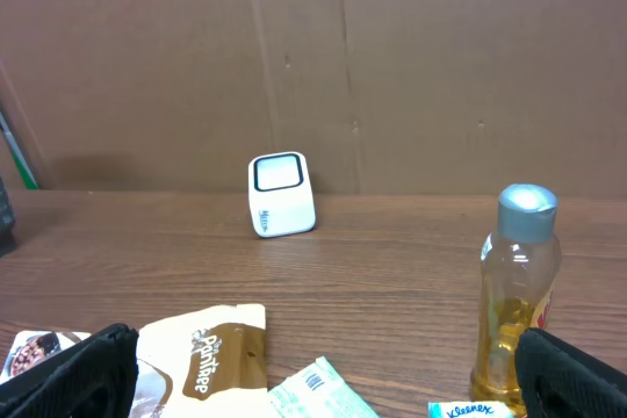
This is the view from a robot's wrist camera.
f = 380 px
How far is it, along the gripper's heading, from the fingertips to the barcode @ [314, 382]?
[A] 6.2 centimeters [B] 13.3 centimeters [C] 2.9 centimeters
[B] 13.3 centimeters
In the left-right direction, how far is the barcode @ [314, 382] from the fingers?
left: 1.7 centimeters
